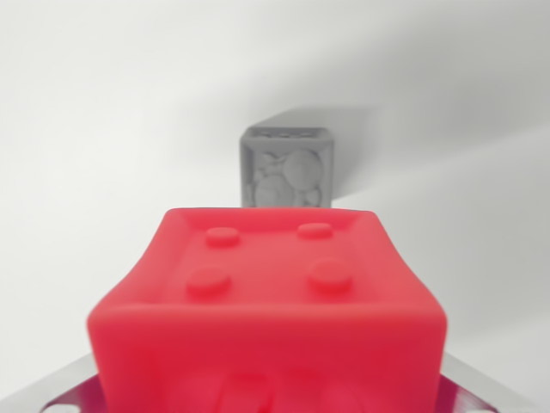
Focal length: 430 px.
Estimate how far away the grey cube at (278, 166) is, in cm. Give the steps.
Real size: about 5.1 cm
Endpoints: (241, 166), (332, 166)
Size in pixels = 332 - 241 = 91 px
Distance from the camera = focal length * real size / size in pixels = 430 * 5.1 / 91 = 24.1 cm
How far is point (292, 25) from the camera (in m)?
0.27
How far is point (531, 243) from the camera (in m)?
0.31
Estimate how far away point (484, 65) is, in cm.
27.9
